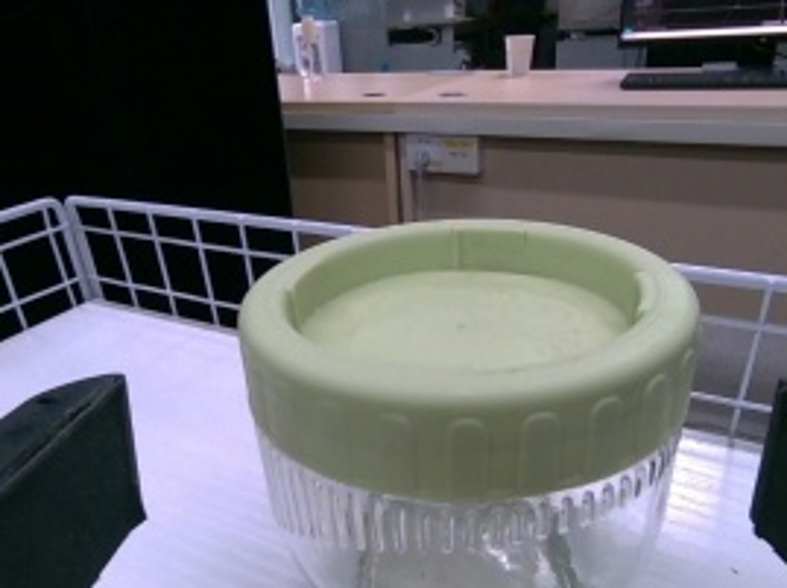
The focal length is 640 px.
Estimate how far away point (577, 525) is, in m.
0.10
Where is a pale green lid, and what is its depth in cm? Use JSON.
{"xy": [469, 381], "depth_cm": 8.5}
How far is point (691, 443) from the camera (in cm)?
19.1
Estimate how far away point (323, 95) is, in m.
1.62
